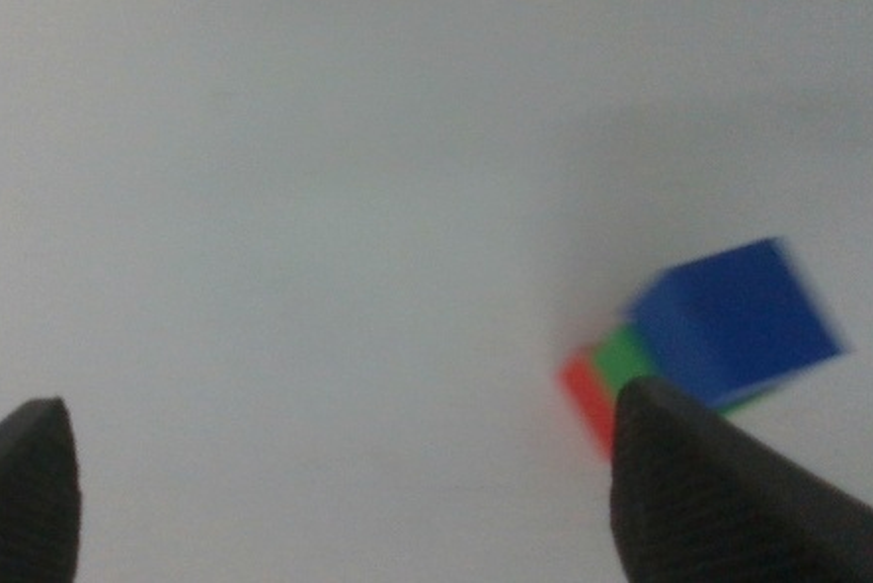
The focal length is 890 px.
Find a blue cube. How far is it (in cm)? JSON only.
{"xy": [727, 325], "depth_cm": 33.1}
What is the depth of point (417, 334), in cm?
49.0
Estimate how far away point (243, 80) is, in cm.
55.5
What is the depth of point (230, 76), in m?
0.556
